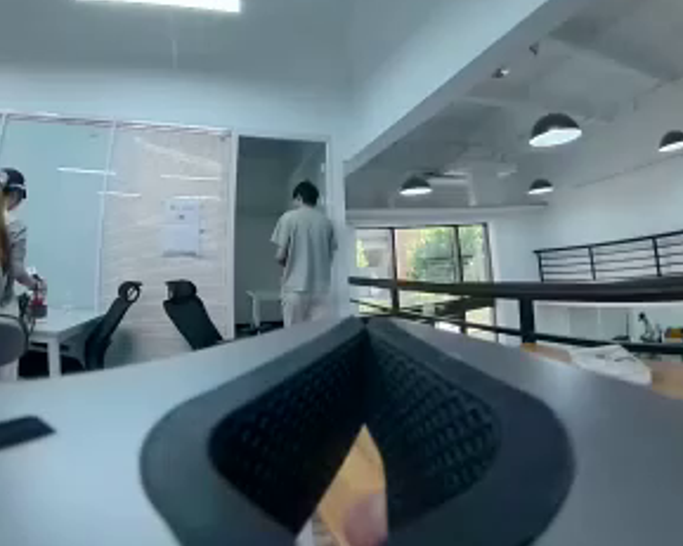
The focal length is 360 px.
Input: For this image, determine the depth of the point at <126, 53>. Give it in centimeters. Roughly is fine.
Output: 271 cm
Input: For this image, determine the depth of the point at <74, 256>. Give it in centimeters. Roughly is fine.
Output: 271 cm
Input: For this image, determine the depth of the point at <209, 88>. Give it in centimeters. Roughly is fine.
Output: 298 cm
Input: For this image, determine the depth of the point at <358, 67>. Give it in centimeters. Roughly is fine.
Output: 305 cm
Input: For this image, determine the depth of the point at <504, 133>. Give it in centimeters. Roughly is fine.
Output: 615 cm
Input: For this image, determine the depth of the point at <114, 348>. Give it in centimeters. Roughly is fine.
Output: 284 cm
